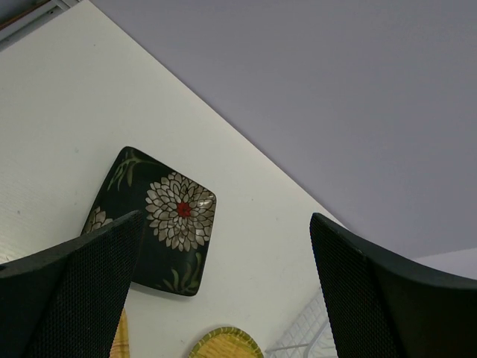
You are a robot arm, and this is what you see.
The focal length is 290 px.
Down or up in the picture: which way must the tan plate seen at (224, 342) go to end up at the black flowered plate seen at (177, 206)?
1. down
2. up
2
Tell me: left or right, which way does the black flowered plate seen at (177, 206) have to move in this photo to be in line with the gripper?
1. left
2. right
2
How should the gripper move laterally to back off from the tan plate seen at (224, 342): to the right or to the left?
1. left
2. right
2
After the gripper moves 0.25 meters in its pointing direction, are the fingertips beyond the point level with the black flowered plate seen at (177, 206)?
1. Yes
2. No
1
